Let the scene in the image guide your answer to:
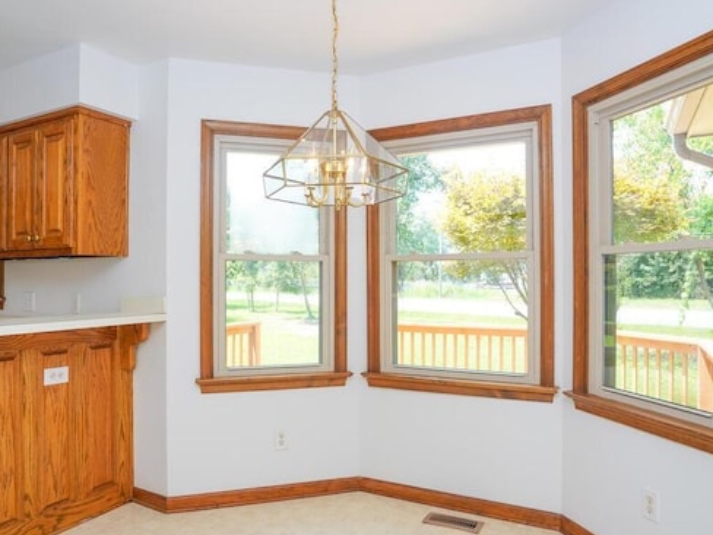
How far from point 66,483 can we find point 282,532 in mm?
1143

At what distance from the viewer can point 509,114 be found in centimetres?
298

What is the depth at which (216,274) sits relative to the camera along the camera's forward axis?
318 cm

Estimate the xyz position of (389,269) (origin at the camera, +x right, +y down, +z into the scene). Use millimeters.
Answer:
(193, 14, 3323)

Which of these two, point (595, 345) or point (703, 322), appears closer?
point (703, 322)

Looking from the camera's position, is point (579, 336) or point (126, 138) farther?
point (126, 138)

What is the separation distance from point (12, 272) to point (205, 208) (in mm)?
1732

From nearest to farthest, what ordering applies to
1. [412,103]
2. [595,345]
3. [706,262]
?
[706,262] < [595,345] < [412,103]

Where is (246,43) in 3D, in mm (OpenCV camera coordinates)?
(-572, -1160, 2929)

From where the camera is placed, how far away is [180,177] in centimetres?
311

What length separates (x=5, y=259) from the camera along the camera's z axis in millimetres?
3505

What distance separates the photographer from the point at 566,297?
2.84 metres

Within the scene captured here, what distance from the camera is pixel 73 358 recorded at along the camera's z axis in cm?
294

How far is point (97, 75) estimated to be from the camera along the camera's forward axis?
3.04m

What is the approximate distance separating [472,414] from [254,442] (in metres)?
1.23

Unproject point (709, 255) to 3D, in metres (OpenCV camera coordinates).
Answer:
(1.34, -0.05, 2.16)

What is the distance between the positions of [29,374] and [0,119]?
5.21 ft

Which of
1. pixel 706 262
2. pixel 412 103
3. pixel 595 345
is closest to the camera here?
pixel 706 262

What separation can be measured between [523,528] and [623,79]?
7.19 ft

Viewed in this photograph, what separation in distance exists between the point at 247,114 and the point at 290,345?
135cm

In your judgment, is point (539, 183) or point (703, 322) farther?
point (539, 183)

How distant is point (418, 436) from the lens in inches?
125

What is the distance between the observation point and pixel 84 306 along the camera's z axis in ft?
11.4
